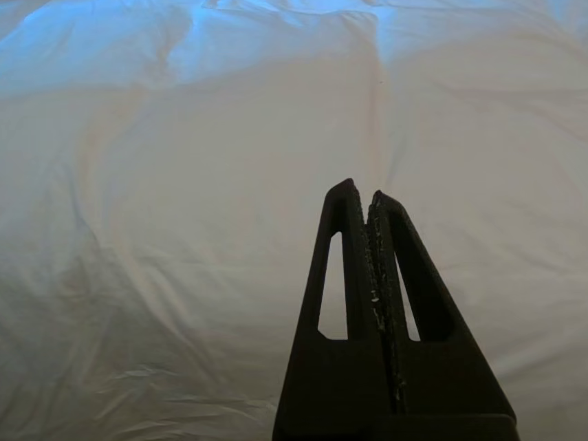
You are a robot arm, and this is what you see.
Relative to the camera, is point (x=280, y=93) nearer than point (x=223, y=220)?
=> No
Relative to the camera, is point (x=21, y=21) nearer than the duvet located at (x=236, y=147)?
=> No
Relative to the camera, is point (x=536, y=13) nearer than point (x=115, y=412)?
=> No
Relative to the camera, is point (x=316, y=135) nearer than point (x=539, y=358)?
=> No
